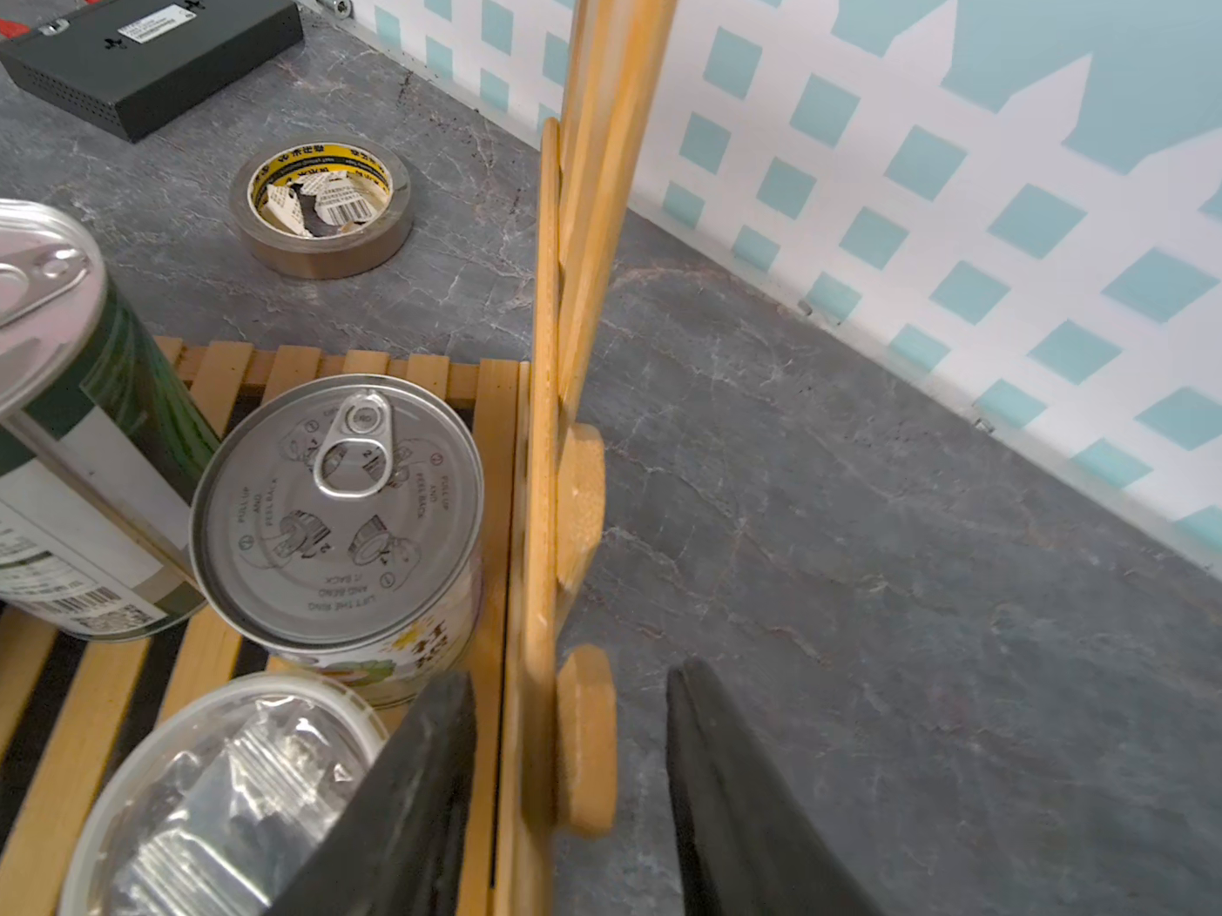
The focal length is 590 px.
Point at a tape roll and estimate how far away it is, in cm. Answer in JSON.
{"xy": [341, 255], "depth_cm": 32.8}
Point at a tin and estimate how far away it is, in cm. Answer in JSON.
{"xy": [341, 491], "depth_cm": 16.3}
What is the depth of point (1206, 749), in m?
0.260
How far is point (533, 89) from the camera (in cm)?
45.5
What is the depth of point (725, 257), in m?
0.436
